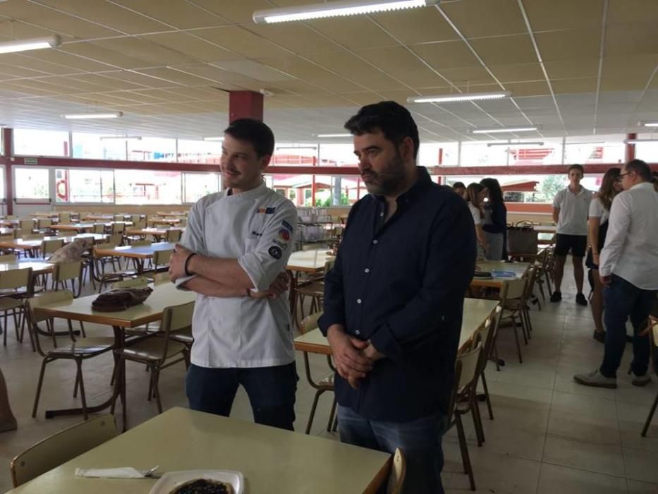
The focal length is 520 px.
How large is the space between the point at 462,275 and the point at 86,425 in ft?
3.90

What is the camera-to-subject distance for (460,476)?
8.91ft

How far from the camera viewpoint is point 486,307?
3.64 meters

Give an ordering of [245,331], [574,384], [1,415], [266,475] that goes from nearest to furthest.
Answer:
[266,475] < [245,331] < [1,415] < [574,384]

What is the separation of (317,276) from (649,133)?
11448 millimetres

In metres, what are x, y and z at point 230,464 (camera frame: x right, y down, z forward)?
(-0.26, 0.57, 1.36)

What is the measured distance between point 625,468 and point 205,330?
244 centimetres

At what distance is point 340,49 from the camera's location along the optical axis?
5.92 metres

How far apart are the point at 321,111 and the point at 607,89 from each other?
16.9 feet

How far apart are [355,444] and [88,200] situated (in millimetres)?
17022

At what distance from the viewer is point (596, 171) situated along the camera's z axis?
15297 mm

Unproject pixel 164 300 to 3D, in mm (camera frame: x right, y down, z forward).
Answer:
(-1124, 364, 3559)

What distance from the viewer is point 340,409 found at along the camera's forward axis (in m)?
1.65

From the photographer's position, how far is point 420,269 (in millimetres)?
1461

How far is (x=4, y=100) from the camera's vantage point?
383 inches

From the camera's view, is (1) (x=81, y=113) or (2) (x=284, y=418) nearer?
(2) (x=284, y=418)

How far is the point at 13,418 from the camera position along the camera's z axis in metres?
3.22

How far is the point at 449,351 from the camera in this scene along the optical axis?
4.98 feet

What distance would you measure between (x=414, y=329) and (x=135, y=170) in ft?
55.8

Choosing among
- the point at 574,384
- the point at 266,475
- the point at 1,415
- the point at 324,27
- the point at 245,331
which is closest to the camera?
the point at 266,475

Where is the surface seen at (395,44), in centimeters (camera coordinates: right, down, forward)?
(73, -220, 566)

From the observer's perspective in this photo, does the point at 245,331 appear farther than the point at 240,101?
No

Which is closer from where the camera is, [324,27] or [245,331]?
[245,331]
